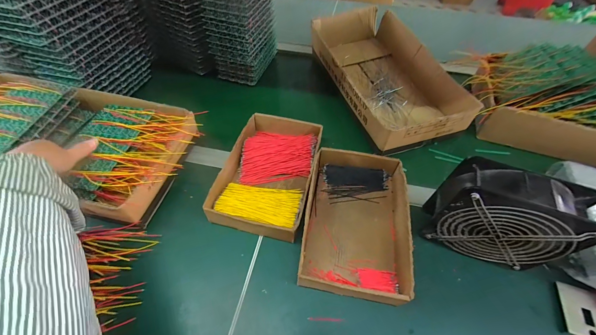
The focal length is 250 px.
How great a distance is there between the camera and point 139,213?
0.38 m

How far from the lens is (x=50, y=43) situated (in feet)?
1.40

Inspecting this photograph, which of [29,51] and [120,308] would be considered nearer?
[120,308]

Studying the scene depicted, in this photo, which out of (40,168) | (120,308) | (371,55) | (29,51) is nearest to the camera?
(40,168)

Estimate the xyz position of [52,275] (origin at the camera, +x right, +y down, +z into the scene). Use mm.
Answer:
(-232, 102, 239)

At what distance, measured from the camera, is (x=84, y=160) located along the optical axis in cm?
39.3

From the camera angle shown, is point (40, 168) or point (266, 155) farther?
point (266, 155)

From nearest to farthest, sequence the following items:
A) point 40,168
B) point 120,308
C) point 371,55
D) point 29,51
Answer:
point 40,168 → point 120,308 → point 29,51 → point 371,55

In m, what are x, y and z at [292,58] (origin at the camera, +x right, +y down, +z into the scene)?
(-0.017, -0.332, 0.773)

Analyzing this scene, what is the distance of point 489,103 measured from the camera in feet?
1.67

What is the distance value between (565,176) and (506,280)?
0.873 feet

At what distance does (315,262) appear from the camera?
0.37m

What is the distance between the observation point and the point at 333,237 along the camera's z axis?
396mm

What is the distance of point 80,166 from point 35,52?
257 mm

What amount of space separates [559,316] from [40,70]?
94.8 cm

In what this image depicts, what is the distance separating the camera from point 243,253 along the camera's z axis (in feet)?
1.24

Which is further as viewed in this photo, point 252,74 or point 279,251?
point 252,74

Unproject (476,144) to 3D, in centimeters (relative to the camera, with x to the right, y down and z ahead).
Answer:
(38.5, -5.0, 54.7)

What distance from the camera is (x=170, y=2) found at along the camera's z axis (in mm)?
553

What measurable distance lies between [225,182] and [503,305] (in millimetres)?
444

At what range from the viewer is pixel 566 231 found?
27.4 centimetres

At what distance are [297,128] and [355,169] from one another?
0.14 m

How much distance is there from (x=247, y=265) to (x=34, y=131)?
0.42m
